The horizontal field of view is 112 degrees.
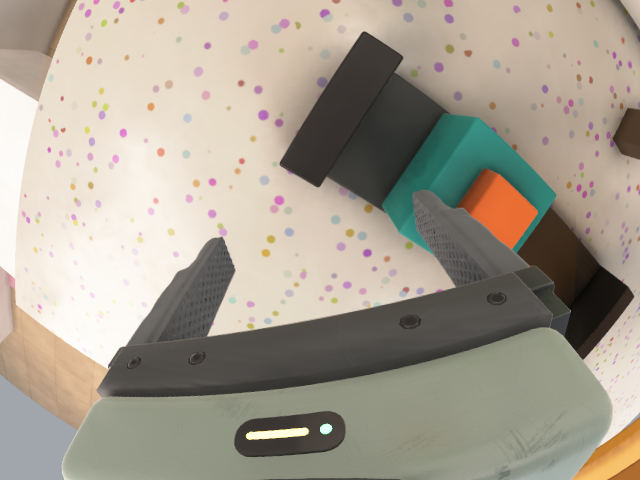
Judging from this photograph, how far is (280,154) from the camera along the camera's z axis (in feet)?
0.863

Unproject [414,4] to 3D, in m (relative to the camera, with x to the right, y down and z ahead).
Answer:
(0.078, -0.194, 0.212)

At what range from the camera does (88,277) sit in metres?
0.309

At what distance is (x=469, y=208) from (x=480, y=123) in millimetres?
53

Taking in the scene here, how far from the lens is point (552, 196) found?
19.2 cm

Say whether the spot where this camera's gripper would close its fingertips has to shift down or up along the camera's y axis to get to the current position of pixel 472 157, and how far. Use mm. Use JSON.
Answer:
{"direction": "up", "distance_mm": 47}

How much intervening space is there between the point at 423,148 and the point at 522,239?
10.0 cm

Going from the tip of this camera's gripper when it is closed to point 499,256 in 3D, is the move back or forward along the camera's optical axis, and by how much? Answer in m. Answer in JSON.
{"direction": "back", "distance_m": 0.089}

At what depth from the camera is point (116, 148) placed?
0.838 feet

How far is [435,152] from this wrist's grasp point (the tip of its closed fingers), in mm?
99

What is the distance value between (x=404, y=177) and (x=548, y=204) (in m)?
0.112

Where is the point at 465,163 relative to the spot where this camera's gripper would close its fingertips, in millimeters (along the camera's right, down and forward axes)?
(90, -43, -2)

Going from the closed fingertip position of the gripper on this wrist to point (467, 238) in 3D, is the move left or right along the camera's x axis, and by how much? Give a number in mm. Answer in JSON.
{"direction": "right", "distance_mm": 55}

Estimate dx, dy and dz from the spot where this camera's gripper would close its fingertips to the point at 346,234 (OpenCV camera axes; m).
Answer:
(0.024, -0.001, 0.106)

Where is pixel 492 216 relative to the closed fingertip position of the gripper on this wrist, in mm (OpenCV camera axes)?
(104, -10, -8)

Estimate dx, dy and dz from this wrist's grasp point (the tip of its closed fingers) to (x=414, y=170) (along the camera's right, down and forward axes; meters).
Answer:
(0.069, -0.047, 0.041)

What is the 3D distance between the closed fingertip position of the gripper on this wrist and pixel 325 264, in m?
0.121

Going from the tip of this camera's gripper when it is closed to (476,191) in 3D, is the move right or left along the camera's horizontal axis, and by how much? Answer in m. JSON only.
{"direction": "right", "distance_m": 0.095}

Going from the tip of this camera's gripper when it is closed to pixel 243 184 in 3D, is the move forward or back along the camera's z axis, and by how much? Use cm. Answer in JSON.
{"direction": "forward", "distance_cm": 8.7}

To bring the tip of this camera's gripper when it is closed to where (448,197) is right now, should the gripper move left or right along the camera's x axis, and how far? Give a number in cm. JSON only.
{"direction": "right", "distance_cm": 8.1}
